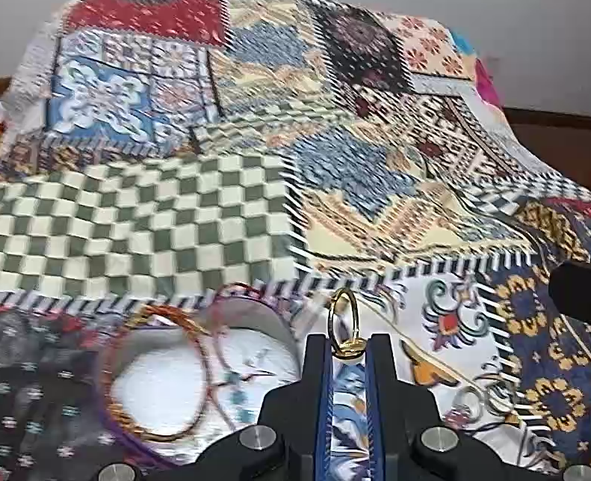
By my estimate, the patchwork bedspread @ (141, 239) is 276 mm from the camera.
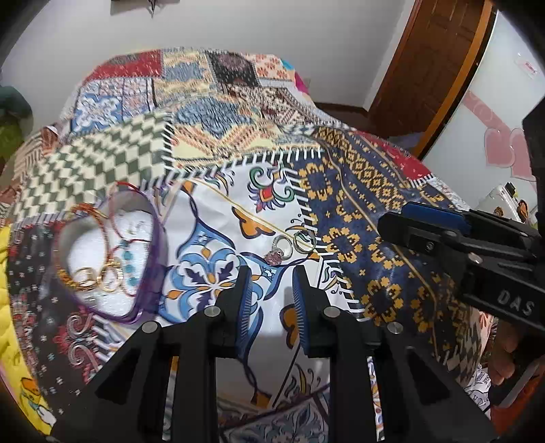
By my estimate, the purple box @ (155, 259) is 121 mm from the camera.
